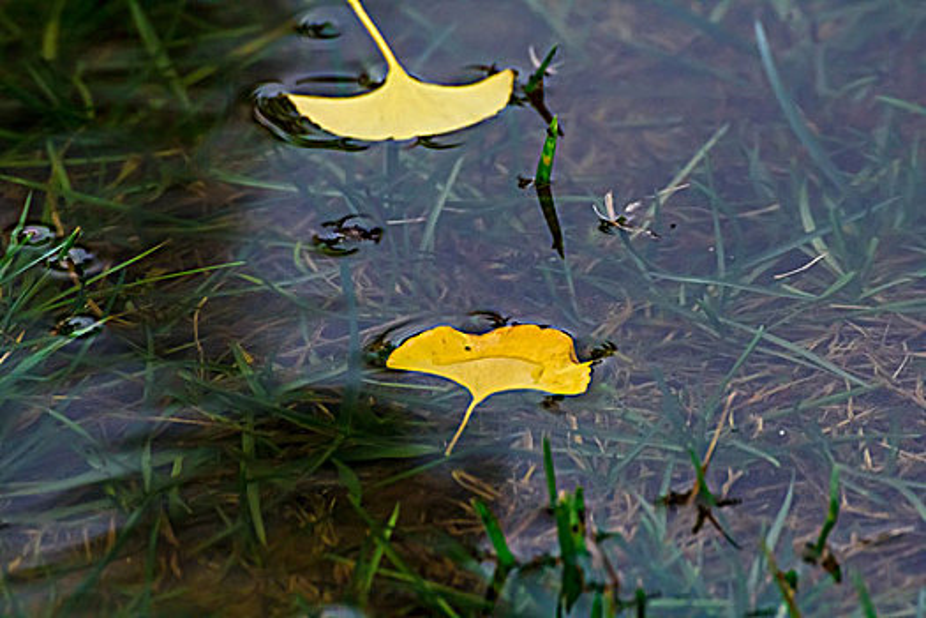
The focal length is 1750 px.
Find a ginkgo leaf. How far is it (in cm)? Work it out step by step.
Location: (496, 362)
Opposite edges: (388, 357), (589, 366)
Size in pixels = sqrt((589 - 388)**2 + (366 - 357)**2) = 201 px
True size ~ 6.3 cm
Distance = focal length * true size / size in pixels = 1750 * 6.3 / 201 = 54.9 cm
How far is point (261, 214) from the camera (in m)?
0.607
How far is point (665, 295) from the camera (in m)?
0.573
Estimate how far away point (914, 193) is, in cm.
59.6
